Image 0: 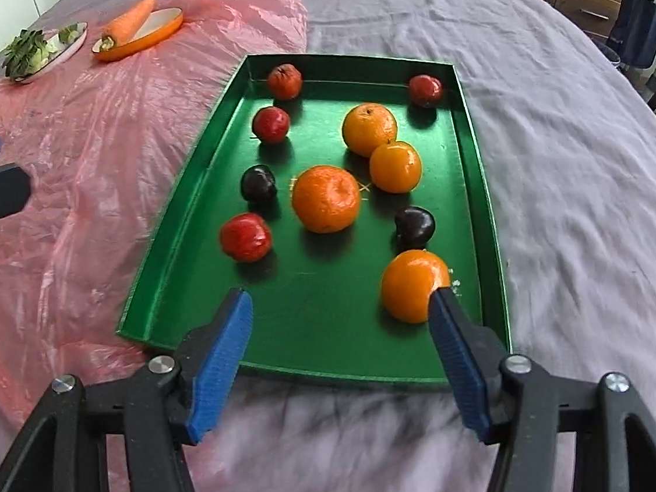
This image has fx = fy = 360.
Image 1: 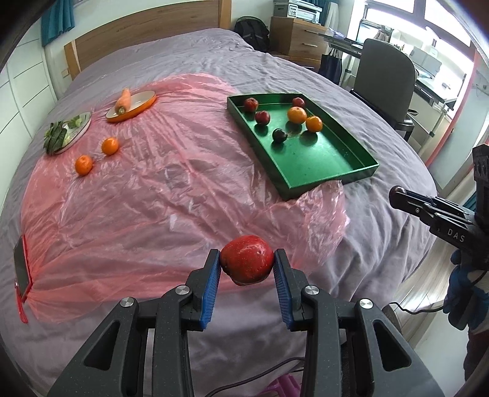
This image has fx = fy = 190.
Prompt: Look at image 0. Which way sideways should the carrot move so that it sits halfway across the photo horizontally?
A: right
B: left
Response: A: right

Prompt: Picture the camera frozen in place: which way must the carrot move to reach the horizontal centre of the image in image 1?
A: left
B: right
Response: B: right

